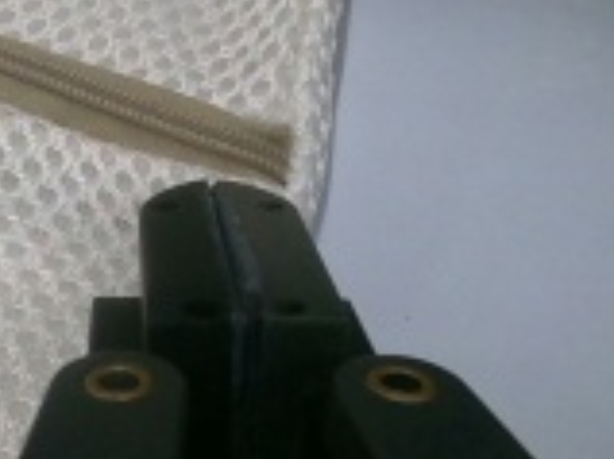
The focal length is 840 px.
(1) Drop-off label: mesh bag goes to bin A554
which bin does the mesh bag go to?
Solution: It goes to bin A554.
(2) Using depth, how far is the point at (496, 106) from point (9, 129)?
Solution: My estimate is 8.2 cm.
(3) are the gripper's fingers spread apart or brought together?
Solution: The fingers are brought together.
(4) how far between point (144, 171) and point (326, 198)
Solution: About 3.1 cm.
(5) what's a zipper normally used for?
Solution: fastening and opening fabric edges
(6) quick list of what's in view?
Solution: black gripper, white mesh fabric, tan zipper, pale bluish surface
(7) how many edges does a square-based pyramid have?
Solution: eight edges
